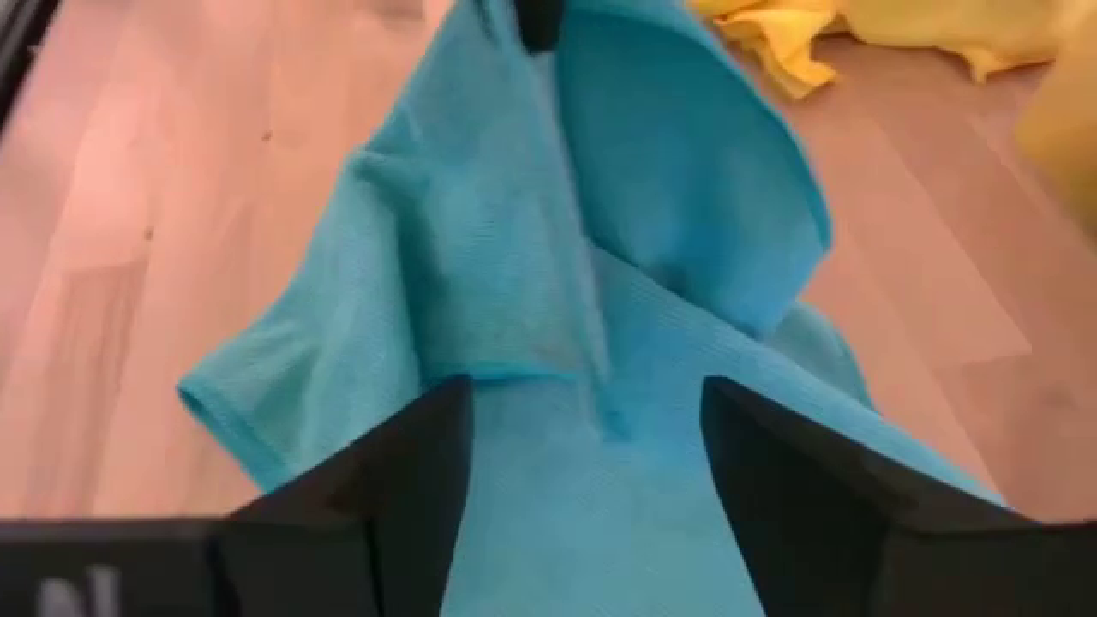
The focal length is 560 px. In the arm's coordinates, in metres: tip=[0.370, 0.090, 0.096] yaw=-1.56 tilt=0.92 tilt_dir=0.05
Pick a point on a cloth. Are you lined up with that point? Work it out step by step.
Cloth: at (1007, 33)
Going straight down, the gripper lands at: (592, 515)
Error right in the picture ≈ 0.233 m
Error up in the picture ≈ 0.243 m
Picture right, in the arm's axes = (cos(yaw), sin(yaw)) = (cos(-1.56), sin(-1.56)) = (0.011, -1.000)
Picture up, in the arm's axes = (-sin(yaw), cos(yaw)) = (1.000, 0.011)
Move = error right × picture right + error up × picture up = 0.233 × (0.011, -1.000) + 0.243 × (1.000, 0.011) = (0.246, -0.230) m
Goal = tip + move = (0.370, 0.090) + (0.246, -0.230) = (0.616, -0.140) m
Distance to move = √(0.246² + (-0.230)²) = 0.337 m
Lined up (within 0.02 m)? 0.337 ≥ 0.02, so no
